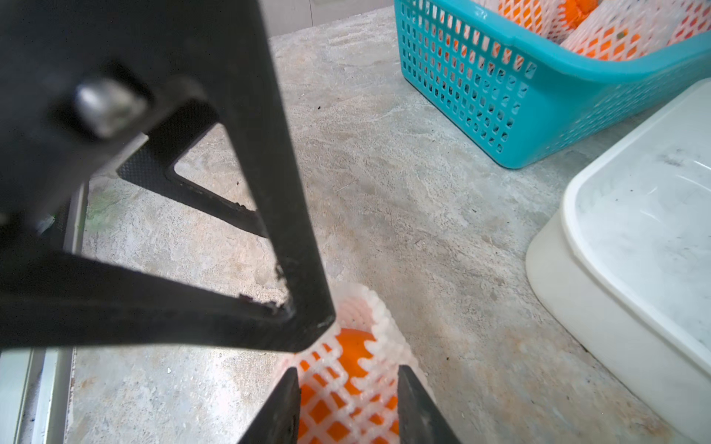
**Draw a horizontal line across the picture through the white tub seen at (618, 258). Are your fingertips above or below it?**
below

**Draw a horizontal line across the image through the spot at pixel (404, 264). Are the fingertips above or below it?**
below

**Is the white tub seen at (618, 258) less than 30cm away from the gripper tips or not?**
yes

